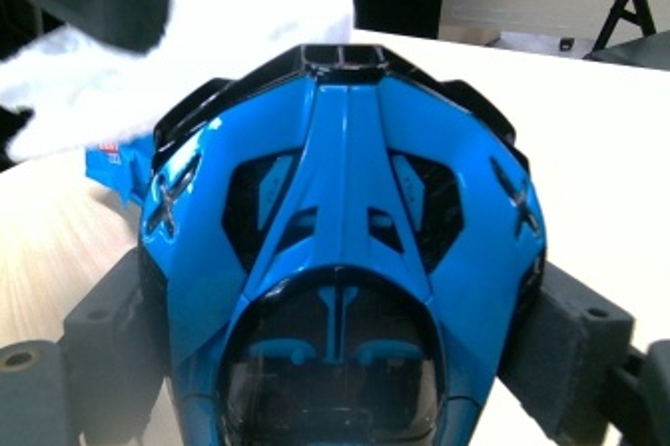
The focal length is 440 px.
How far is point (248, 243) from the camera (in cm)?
6.4
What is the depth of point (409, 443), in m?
0.072
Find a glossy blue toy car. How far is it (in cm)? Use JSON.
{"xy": [328, 184], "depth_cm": 6.0}
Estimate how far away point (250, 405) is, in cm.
7.1
